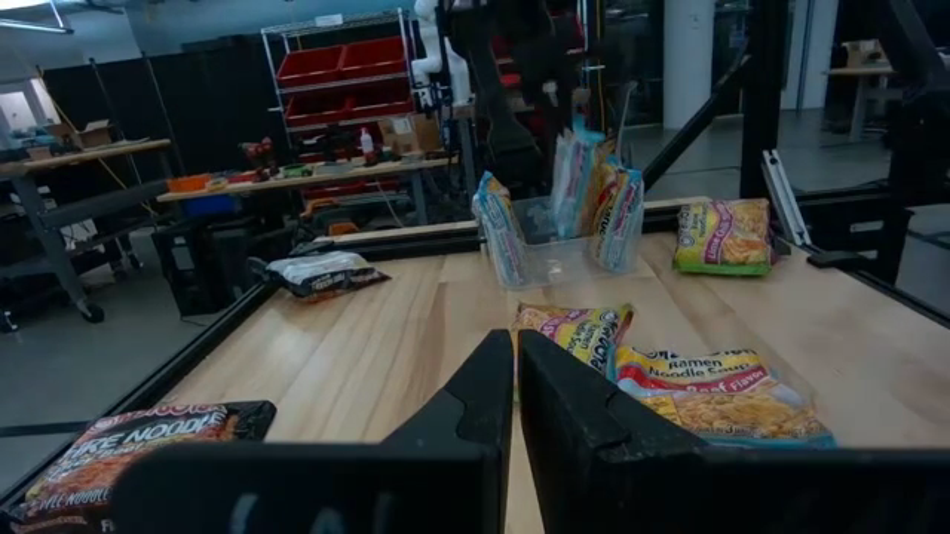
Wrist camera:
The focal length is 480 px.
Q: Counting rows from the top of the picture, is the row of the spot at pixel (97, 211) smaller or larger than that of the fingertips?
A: The row number is smaller for the spot at pixel (97, 211).
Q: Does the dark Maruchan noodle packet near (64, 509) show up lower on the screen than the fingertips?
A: Yes.
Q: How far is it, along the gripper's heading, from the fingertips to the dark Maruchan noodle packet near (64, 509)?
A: 5.2 in forward.
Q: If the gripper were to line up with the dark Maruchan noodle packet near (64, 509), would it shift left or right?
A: Left, as far as I can tell.
